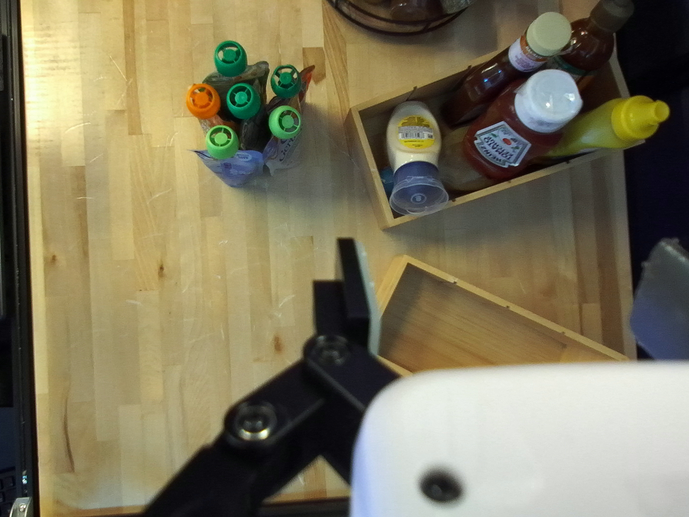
### I'd like the distance from the camera to the spot at pixel [257, 25]. Reply in plain English.
Estimated at 24.8 inches.

### I'd like the distance from the camera to the spot at pixel [471, 146]. Reply in plain English.
Estimated at 23.0 inches.

### I'd like the distance from the camera to the spot at pixel [45, 423]. Reply in plain English.
Estimated at 23.5 inches.

### I'd like the distance from the camera to the spot at pixel [459, 156]. Reply in plain English.
Estimated at 23.9 inches.

### I'd like the distance from the camera to the spot at pixel [116, 133]. Reply in plain English.
Estimated at 24.0 inches.

### I'd like the distance from the camera to the spot at pixel [443, 201]. Reply in plain English.
Estimated at 22.1 inches.

### At what distance from the camera does the spot at pixel [278, 95] appear? Reply in plain English.
19.6 inches.

